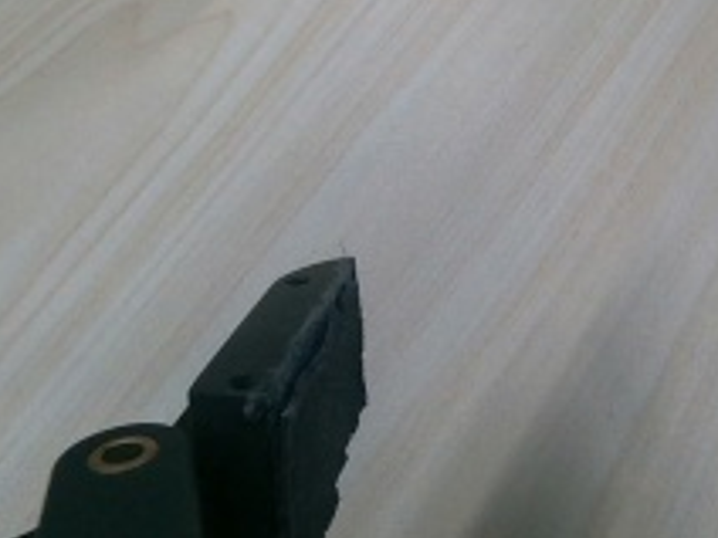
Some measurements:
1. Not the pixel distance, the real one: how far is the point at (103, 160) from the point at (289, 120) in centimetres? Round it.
4
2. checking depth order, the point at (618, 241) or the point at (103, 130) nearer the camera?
point at (618, 241)
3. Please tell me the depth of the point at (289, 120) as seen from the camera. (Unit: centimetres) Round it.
17
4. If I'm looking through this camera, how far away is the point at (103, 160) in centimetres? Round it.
18
